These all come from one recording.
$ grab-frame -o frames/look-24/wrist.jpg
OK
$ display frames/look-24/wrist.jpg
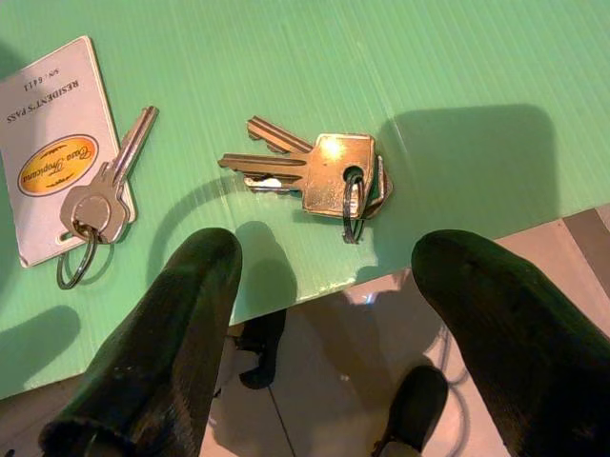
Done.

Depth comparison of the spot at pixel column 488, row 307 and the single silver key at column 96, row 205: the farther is the single silver key at column 96, row 205.
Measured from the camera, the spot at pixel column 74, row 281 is 5.1in away.
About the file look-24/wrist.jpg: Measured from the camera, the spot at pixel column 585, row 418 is 2.2in away.
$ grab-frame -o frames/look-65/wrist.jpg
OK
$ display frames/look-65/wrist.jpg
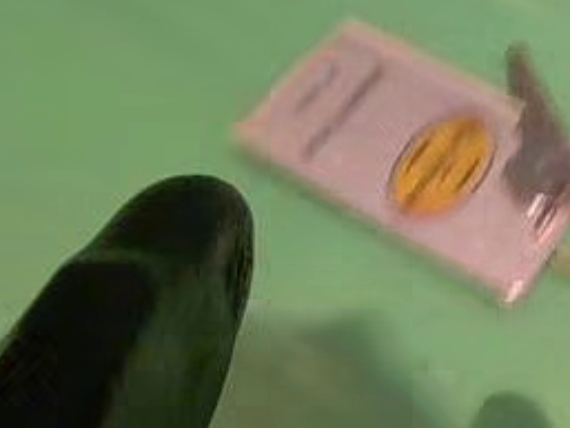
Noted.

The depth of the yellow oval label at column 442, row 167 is 8.6in.
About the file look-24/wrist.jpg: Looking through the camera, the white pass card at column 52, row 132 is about 6.0in away.
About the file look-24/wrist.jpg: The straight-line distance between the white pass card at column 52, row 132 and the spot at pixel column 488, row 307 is 6.6in.
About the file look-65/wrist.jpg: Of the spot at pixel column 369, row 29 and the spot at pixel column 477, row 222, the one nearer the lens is the spot at pixel column 477, row 222.
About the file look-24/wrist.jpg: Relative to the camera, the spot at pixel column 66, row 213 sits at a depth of 5.6in.
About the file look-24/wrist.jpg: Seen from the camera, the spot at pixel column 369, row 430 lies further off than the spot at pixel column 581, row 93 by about 18.8in.
